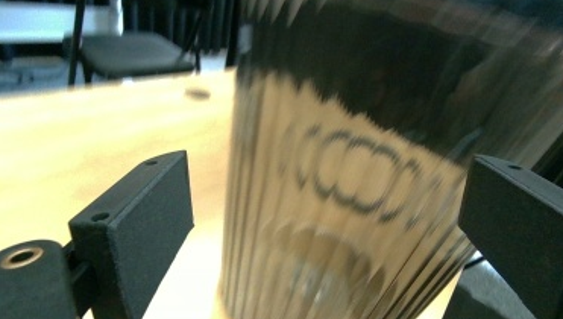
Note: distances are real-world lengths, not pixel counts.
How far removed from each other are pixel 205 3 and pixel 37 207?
0.991m

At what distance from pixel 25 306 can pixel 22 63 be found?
233.8cm

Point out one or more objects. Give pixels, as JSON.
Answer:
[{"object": "blurred bin", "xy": [354, 198]}]

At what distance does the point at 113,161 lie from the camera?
40.8 centimetres

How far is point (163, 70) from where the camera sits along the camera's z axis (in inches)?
46.87

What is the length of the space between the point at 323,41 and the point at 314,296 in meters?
0.146

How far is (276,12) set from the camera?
13.2cm

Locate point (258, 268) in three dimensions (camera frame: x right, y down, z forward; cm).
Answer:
(-1.4, 6.9, 21.0)

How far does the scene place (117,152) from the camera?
1.394 ft

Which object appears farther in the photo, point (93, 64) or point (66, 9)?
point (66, 9)

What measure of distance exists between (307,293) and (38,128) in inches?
16.56

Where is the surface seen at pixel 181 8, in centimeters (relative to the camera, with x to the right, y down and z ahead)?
(-33.0, -50.0, 110.4)

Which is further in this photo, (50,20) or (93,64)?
(50,20)

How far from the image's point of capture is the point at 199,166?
43.5cm

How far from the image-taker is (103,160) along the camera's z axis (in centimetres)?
40.6

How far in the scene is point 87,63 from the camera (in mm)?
1073

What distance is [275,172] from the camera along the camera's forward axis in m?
0.169
